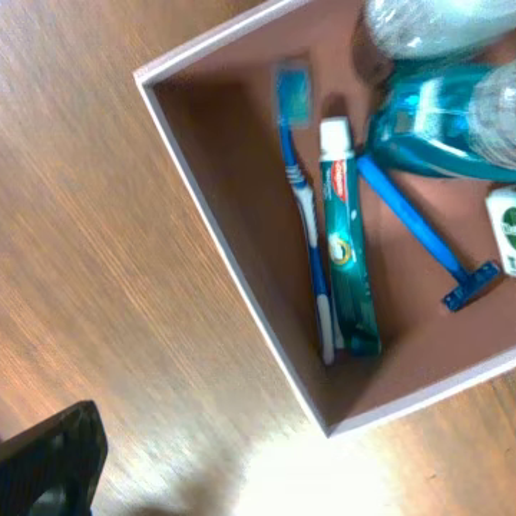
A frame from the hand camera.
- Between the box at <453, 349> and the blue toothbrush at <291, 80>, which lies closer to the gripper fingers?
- the box
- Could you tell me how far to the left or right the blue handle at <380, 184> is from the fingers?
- right by 31 millimetres
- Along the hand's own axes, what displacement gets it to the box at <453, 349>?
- right by 70 millimetres, down by 84 millimetres, forward by 144 millimetres
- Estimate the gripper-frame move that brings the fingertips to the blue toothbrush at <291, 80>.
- left by 23 millimetres, up by 51 millimetres, forward by 228 millimetres
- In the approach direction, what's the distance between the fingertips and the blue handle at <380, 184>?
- 207 millimetres
